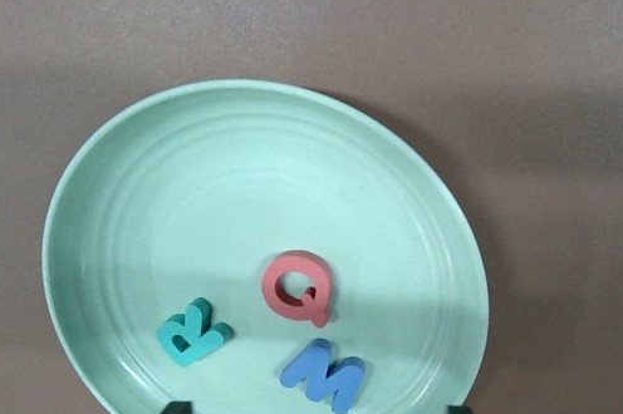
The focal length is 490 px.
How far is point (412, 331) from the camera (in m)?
0.232
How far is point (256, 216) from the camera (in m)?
0.222
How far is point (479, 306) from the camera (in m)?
0.199
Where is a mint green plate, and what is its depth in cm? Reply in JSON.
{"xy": [133, 185], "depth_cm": 21.9}
